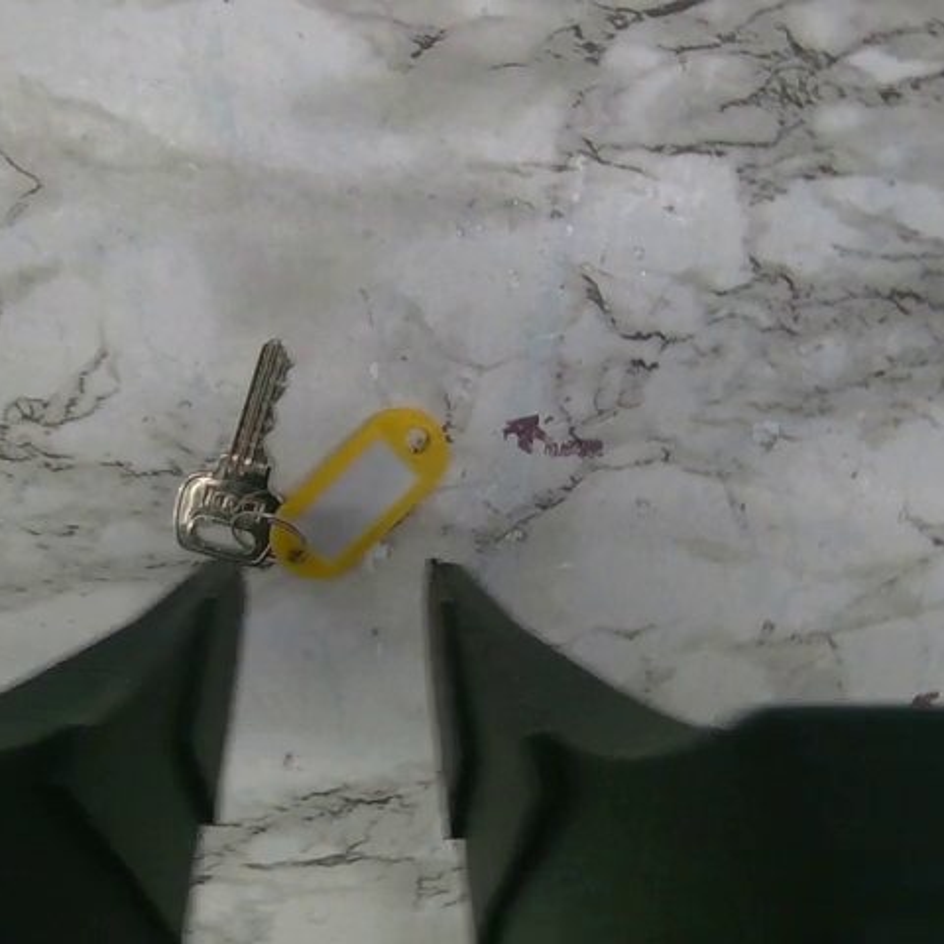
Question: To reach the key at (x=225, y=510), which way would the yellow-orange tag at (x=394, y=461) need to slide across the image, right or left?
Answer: left

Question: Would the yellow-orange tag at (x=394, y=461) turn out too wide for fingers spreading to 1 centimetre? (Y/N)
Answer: Y

